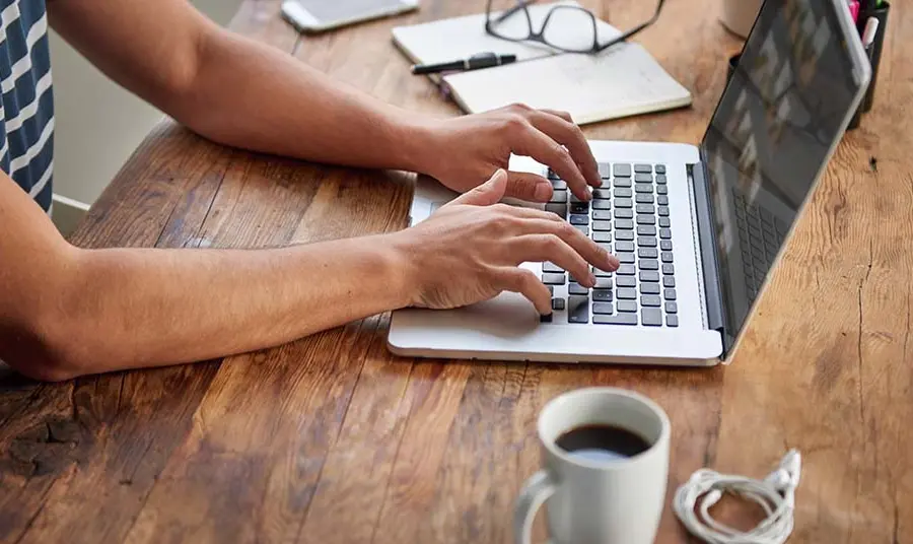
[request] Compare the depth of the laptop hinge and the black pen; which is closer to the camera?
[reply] The laptop hinge.
